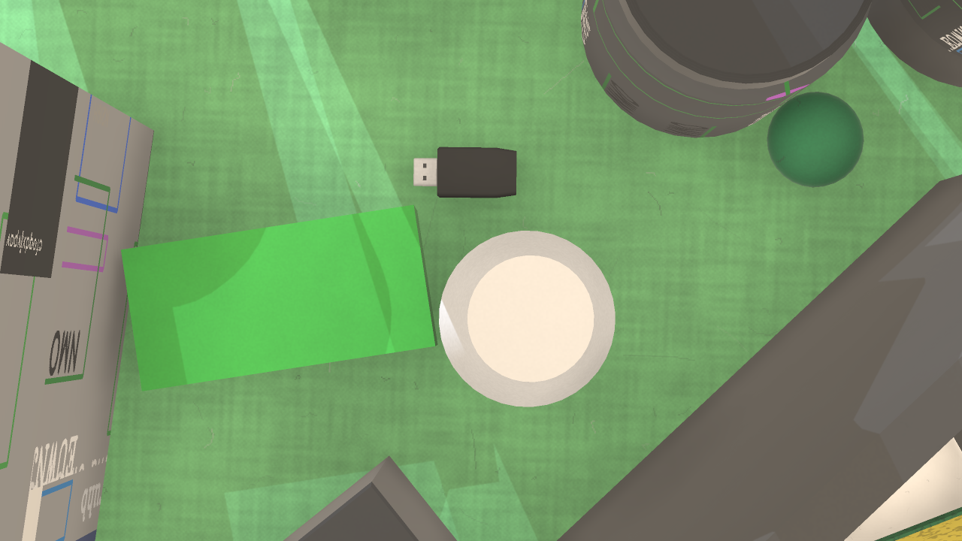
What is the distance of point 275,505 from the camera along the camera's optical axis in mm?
547

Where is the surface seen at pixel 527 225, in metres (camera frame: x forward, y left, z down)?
(0.549, -0.014, -0.014)

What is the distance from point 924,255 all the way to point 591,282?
82 millimetres

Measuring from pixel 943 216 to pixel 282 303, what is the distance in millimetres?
182

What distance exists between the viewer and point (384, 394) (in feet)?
1.796

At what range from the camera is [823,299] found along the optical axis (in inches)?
20.92

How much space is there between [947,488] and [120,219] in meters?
0.241

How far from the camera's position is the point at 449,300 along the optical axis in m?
0.465

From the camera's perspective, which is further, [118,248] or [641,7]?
[118,248]

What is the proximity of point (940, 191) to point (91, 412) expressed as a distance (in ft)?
0.815

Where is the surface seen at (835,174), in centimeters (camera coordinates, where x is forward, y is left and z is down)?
(52.8, -10.1, -2.7)

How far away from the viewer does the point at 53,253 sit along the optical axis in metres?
0.444

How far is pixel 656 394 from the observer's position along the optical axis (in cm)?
54.7

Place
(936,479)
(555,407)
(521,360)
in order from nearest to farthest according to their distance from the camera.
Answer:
(521,360) < (936,479) < (555,407)

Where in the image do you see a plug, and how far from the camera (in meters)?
(468, 172), 0.541 meters

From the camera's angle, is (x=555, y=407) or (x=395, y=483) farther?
(x=555, y=407)

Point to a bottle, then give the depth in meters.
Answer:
(527, 318), 0.436 meters

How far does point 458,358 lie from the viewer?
0.465 metres

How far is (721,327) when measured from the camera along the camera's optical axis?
0.548 metres
